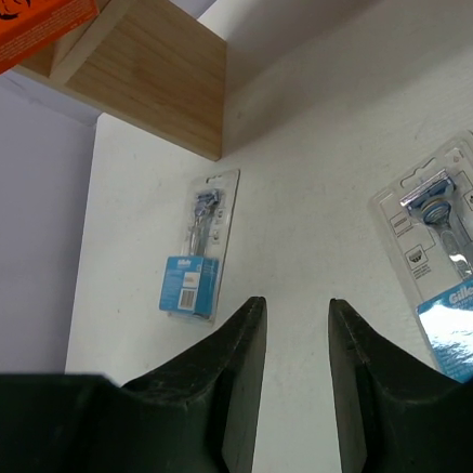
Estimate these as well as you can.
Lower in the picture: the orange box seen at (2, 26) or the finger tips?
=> the finger tips
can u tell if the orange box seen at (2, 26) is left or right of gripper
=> left
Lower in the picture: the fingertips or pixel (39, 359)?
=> pixel (39, 359)
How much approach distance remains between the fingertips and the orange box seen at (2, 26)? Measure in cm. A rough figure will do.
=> 20
